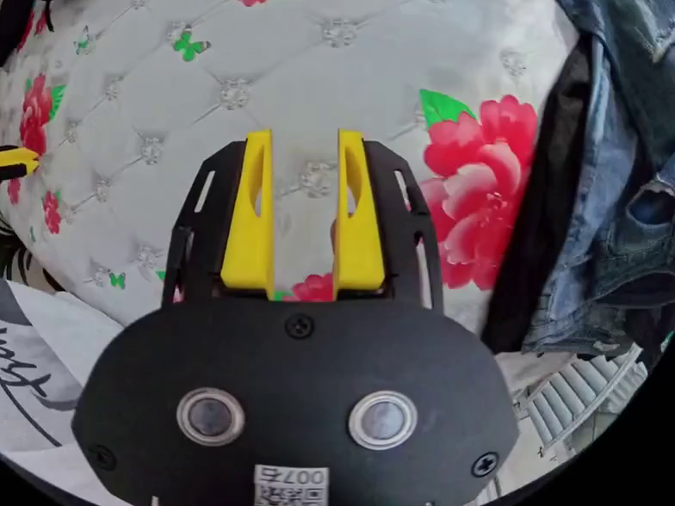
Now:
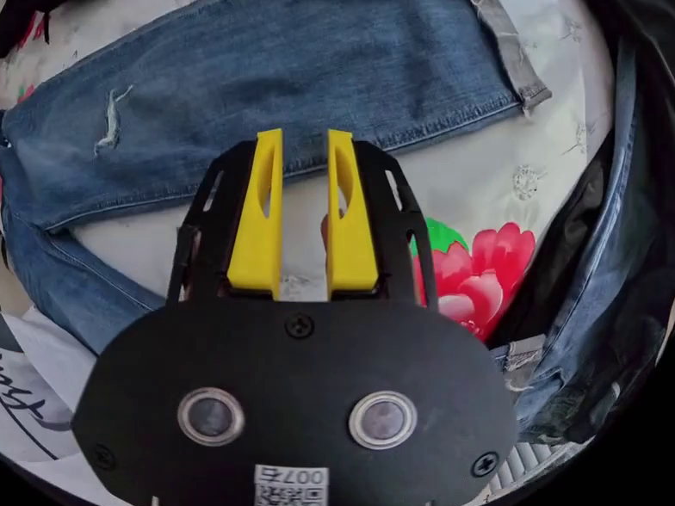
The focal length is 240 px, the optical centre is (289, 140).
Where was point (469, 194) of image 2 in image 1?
[472, 72]
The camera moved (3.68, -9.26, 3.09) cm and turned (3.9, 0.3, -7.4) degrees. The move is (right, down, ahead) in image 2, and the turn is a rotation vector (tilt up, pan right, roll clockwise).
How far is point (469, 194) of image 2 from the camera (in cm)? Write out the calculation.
Same point in image 1: (472, 72)
Lens distortion: too large to triangulate
Estimated depth ~ 20.7 cm
